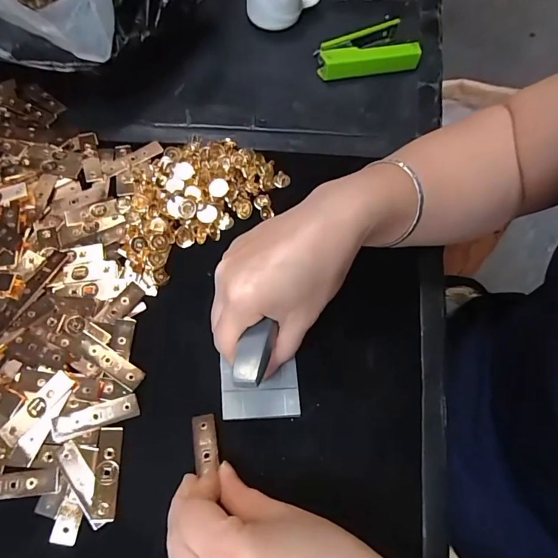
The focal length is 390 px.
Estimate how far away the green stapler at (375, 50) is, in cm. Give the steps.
Edges: (316, 56), (418, 42)
Physical span ≈ 10.9 cm
Span in pixels = √((418 − 316)² + (56 − 42)²) = 103 px
Distance from the camera = focal length × physical span ÷ span in pixels = 390 × 10.9 ÷ 103 = 41.3 cm
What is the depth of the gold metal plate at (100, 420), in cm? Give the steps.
Edges: (50, 434), (138, 403)
Physical span ≈ 6.6 cm
Span in pixels = √((138 − 50)² + (434 − 403)²) = 93 px
Distance from the camera = focal length × physical span ÷ span in pixels = 390 × 6.6 ÷ 93 = 27.7 cm
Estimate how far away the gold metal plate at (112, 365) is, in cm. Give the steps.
Edges: (80, 341), (140, 383)
Physical span ≈ 5.5 cm
Span in pixels = √((140 − 80)² + (383 − 341)²) = 73 px
Distance from the camera = focal length × physical span ÷ span in pixels = 390 × 5.5 ÷ 73 = 29.4 cm
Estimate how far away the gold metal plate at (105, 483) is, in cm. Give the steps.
Edges: (111, 427), (102, 525)
Physical span ≈ 6.7 cm
Span in pixels = √((111 − 102)² + (525 − 427)²) = 98 px
Distance from the camera = focal length × physical span ÷ span in pixels = 390 × 6.7 ÷ 98 = 26.7 cm
